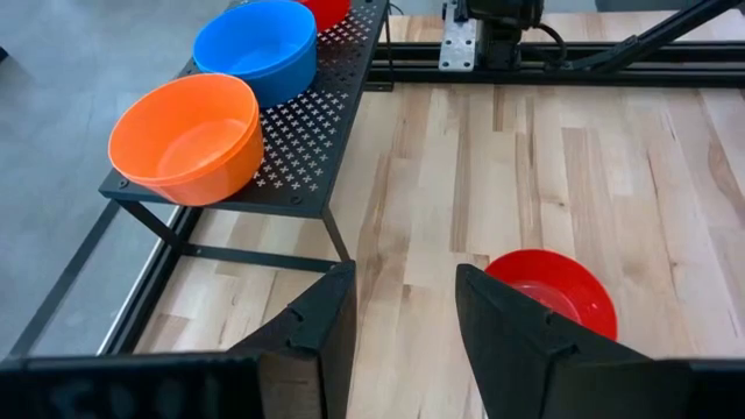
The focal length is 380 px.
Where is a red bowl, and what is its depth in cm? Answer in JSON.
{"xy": [537, 271], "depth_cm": 36.7}
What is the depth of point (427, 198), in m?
0.45
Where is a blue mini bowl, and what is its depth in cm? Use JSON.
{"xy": [254, 45], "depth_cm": 40.3}
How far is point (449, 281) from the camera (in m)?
0.39
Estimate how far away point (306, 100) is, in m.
0.37
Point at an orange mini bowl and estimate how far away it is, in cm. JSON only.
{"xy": [187, 139], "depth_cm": 34.4}
